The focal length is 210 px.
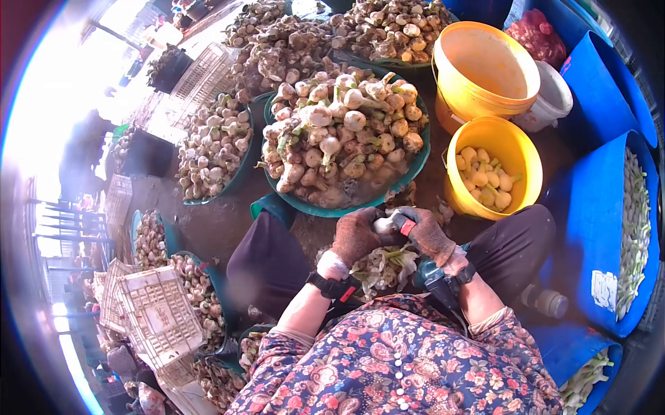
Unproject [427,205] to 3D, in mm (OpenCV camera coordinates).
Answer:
(265, -26, 677)

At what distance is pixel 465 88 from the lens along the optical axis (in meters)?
0.380

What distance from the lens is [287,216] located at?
659 millimetres

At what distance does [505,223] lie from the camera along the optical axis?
0.354 meters

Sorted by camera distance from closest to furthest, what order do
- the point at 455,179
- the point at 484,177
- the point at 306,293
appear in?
the point at 306,293 → the point at 455,179 → the point at 484,177

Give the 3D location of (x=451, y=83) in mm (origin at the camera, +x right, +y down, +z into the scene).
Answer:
(262, -329, 422)

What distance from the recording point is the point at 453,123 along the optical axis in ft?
1.815

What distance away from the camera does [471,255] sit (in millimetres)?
400

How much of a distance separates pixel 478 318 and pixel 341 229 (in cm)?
30.8

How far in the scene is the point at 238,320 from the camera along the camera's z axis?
2.927 ft

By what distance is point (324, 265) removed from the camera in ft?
1.213

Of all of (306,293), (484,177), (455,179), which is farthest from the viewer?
(484,177)

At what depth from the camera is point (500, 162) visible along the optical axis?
1.781 ft

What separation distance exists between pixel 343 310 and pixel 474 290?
26.1cm

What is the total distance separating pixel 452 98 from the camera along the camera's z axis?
0.478 metres

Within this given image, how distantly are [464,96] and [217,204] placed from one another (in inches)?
44.06

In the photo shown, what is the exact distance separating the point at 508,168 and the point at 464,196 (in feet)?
0.863

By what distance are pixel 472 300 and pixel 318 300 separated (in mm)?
270

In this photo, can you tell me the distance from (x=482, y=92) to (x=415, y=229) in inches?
13.92

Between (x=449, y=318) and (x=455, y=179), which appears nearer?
(x=449, y=318)

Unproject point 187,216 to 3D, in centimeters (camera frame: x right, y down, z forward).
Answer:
(-97.1, 2.1, 102.6)

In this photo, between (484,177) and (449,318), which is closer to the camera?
(449,318)
